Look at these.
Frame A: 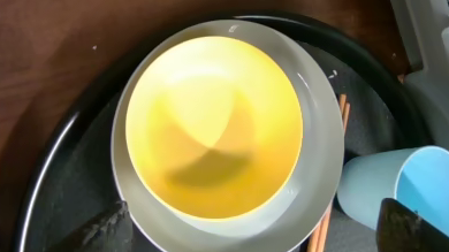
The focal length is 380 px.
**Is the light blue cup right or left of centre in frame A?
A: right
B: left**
A: right

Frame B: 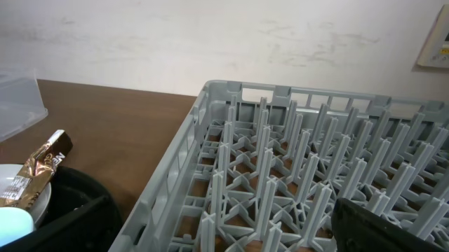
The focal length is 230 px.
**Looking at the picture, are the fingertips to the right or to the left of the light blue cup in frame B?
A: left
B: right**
B: right

